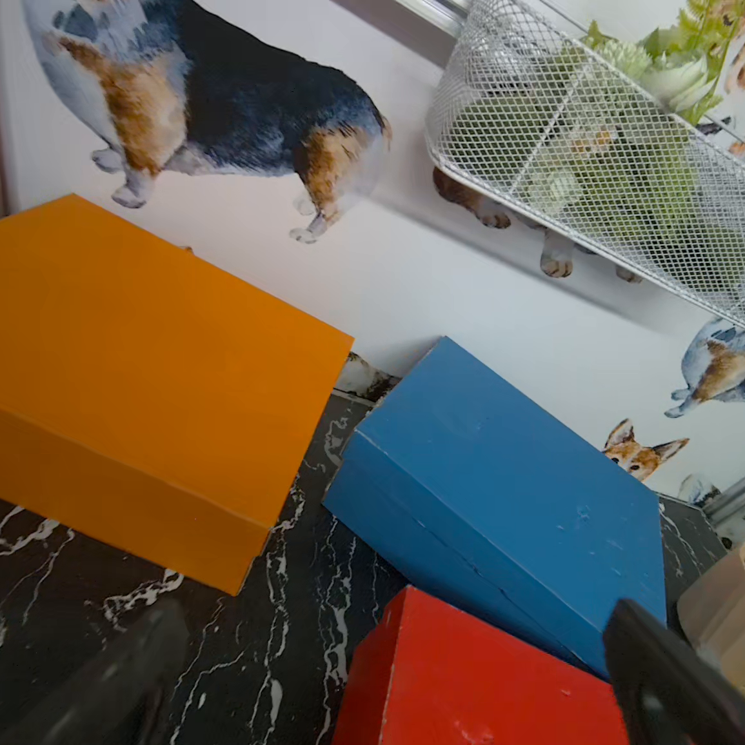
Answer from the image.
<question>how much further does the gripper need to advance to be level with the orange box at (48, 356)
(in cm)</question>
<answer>23.2 cm.</answer>
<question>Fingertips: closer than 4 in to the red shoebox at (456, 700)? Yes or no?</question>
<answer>No.</answer>
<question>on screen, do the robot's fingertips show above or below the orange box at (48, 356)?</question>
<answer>Below.</answer>
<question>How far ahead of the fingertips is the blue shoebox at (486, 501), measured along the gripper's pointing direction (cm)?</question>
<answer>25.4 cm.</answer>
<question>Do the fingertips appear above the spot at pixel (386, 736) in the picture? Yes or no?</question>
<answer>Yes.</answer>
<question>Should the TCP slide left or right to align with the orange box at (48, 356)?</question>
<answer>Left.</answer>
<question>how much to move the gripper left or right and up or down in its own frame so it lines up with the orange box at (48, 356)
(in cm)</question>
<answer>Left: 26.1 cm, down: 4.4 cm.</answer>
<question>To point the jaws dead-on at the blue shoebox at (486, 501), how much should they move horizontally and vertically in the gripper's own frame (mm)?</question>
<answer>Right: 84 mm, down: 194 mm.</answer>
